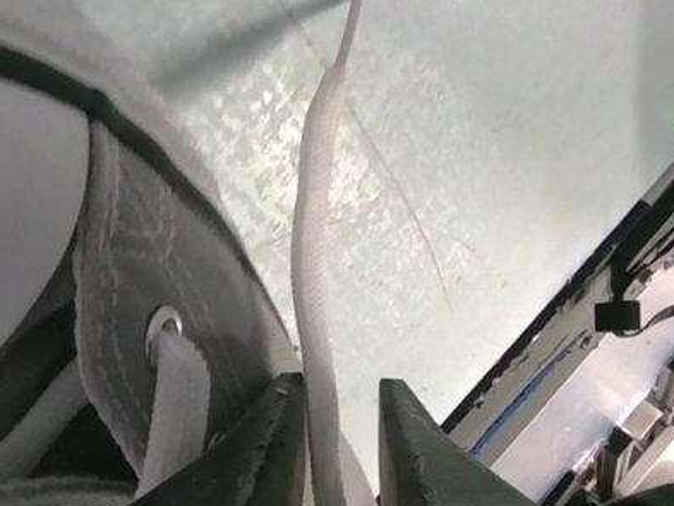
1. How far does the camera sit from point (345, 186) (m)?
0.201 meters.
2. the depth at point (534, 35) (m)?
0.226 meters.
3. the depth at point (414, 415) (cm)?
11.3 centimeters.
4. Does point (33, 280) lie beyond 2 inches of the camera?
Yes.
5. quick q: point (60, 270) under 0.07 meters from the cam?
No.
